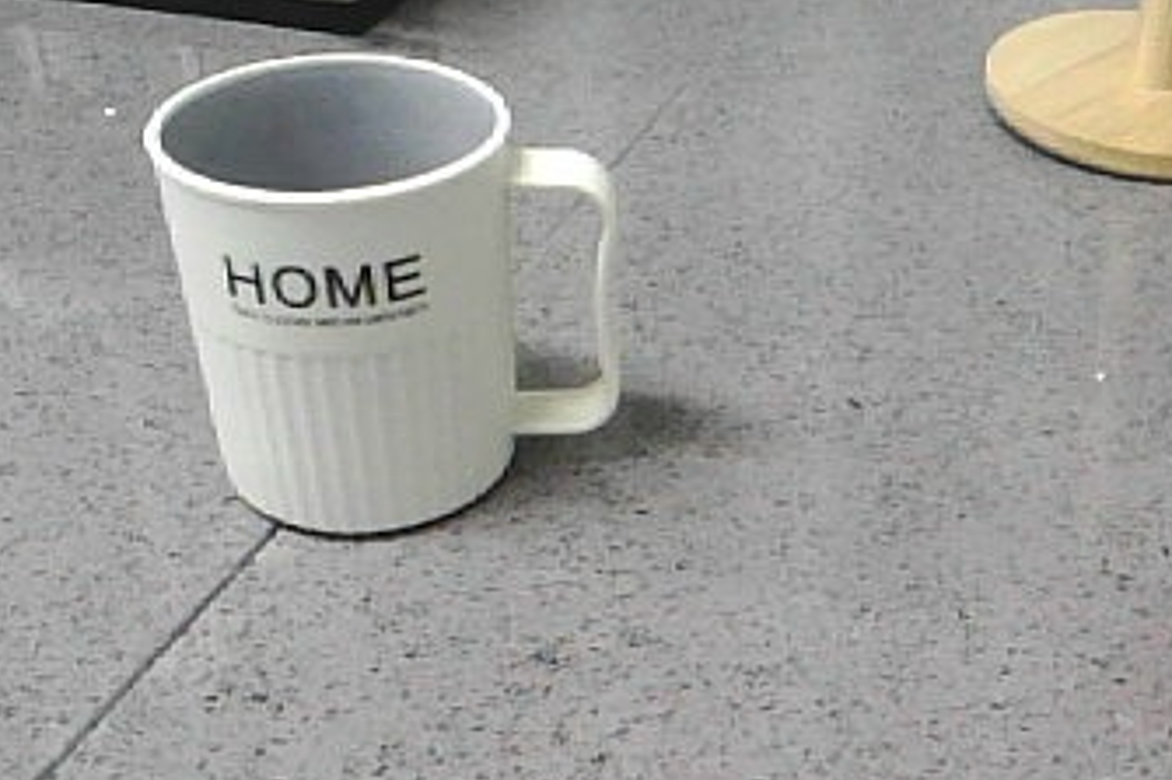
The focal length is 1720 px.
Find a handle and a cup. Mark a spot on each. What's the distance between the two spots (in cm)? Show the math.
Handle: at (544, 169), depth ≈ 41.3 cm
Cup: at (295, 292), depth ≈ 38.7 cm
Offset across the image ≈ 6.2 cm
Depth offset = 41.3 − 38.7 = 2.6 cm
Distance = √(offset across the image² + depth offset²) = √(6.2² + 2.6²) = 6.7 cm
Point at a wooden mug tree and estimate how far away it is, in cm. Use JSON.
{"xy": [1142, 92], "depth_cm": 63.1}
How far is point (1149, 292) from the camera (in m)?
0.541
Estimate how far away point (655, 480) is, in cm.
45.3
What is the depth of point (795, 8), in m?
0.727
